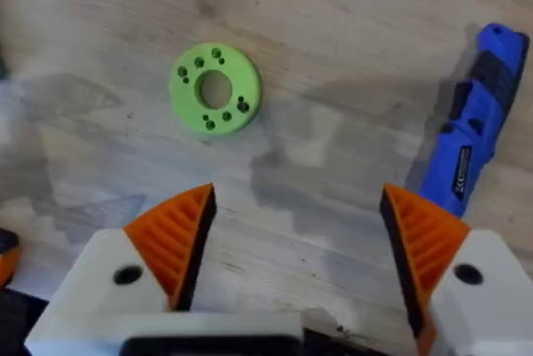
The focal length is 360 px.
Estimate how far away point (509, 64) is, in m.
0.329
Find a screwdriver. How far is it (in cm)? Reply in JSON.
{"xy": [475, 121], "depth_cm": 33.9}
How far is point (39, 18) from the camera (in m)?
0.361
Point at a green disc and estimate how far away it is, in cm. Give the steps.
Position in the image: (216, 87)
Opposite edges: (170, 89), (261, 89)
Apparent size = 261 − 170 = 91 px
True size ≈ 9.0 cm
Distance from the camera = focal length × true size ÷ apparent size = 360 × 9.0 ÷ 91 = 35.6 cm
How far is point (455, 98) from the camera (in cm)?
35.1
